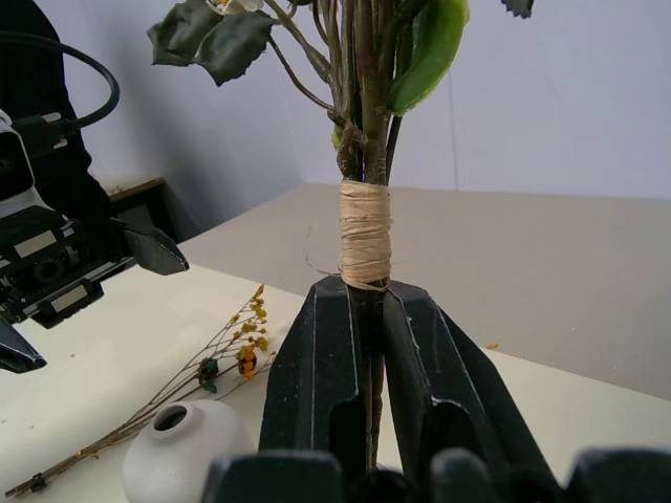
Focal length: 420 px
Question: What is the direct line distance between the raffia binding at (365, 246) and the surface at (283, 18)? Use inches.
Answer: It comes to 2.7 in.

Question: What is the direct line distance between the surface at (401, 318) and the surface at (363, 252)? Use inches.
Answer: It comes to 0.7 in.

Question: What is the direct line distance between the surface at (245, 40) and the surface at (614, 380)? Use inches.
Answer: It comes to 14.1 in.

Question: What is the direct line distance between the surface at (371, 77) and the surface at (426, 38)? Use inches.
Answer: It comes to 0.5 in.

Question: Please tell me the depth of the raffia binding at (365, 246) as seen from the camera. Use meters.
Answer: Looks like 0.089 m.

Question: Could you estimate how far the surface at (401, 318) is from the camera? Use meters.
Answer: About 0.077 m.

